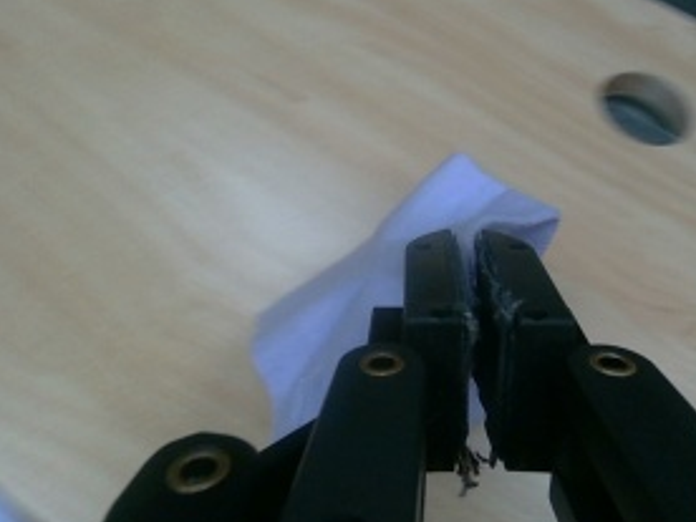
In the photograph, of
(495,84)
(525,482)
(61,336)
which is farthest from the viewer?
(495,84)

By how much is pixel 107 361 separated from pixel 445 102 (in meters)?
0.18

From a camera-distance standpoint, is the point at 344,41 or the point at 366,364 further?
the point at 344,41

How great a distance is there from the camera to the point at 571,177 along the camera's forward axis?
0.25 meters

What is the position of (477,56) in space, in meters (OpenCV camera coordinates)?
(0.068, -0.107, 0.279)

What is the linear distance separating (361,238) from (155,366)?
0.09m

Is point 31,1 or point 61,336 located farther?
point 31,1

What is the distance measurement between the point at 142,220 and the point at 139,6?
0.13m

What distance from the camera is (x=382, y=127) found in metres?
0.26

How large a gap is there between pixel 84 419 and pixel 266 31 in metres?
0.20

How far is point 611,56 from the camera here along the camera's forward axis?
282mm

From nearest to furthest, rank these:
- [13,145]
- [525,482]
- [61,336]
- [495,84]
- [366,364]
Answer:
[366,364], [525,482], [61,336], [13,145], [495,84]

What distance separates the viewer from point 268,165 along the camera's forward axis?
0.806 feet

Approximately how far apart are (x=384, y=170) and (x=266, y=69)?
0.264ft

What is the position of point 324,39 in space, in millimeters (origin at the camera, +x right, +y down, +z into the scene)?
(-11, -113, 281)

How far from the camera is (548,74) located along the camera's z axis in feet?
0.90

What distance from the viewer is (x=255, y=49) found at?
0.907ft

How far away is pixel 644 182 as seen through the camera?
24.6cm

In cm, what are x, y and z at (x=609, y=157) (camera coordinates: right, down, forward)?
(12.6, -5.0, 25.2)

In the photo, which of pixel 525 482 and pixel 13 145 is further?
pixel 13 145

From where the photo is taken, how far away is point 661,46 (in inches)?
11.31

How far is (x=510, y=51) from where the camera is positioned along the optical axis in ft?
0.92

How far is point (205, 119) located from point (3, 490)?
0.16m
